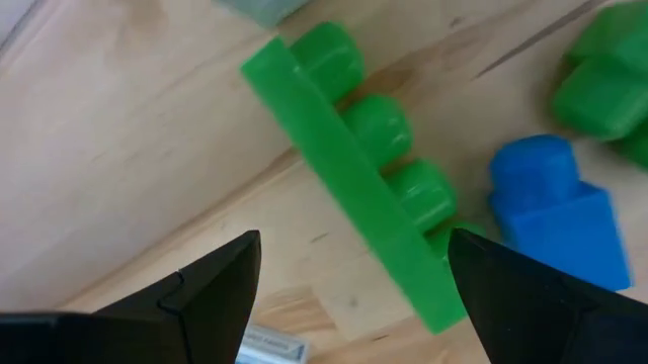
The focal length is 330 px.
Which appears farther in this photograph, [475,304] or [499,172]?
[499,172]

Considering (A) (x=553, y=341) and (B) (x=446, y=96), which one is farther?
(B) (x=446, y=96)

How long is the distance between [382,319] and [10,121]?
220 millimetres

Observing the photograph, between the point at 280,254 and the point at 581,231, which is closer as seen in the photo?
the point at 581,231

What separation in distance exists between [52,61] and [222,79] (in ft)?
0.286

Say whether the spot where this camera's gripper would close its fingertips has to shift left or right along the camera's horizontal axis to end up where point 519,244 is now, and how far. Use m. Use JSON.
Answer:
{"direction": "right", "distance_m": 0.060}

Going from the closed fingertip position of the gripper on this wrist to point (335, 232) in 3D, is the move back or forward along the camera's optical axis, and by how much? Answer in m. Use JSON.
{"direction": "forward", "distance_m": 0.051}

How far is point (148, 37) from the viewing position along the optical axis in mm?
147

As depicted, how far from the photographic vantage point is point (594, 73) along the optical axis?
0.107m

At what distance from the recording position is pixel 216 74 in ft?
0.483

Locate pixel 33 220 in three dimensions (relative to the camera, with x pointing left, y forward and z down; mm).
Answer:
(168, 186, 21)

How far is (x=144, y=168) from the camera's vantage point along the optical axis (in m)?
0.166

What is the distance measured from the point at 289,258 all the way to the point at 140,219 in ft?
0.273

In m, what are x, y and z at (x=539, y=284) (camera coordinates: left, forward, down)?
(-0.044, 0.067, 0.021)

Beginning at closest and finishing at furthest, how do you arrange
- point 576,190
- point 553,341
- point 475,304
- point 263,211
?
point 553,341 < point 475,304 < point 576,190 < point 263,211

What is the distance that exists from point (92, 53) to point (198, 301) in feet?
0.489

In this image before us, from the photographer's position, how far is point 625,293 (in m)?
0.148

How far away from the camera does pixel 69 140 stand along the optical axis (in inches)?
6.61

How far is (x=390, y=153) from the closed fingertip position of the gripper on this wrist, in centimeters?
3.6

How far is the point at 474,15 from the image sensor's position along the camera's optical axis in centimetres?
12.7

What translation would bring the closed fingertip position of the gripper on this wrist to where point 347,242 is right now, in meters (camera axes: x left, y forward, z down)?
(0.000, 0.051, 0.009)

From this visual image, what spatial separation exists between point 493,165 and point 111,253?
200 mm

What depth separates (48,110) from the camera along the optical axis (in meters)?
0.165

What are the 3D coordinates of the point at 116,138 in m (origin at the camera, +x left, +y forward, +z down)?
(0.105, 0.163, -0.024)

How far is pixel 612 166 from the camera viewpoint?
0.134 meters

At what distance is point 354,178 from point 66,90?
152 mm

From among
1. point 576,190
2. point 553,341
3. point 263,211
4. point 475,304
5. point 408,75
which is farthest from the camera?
point 263,211
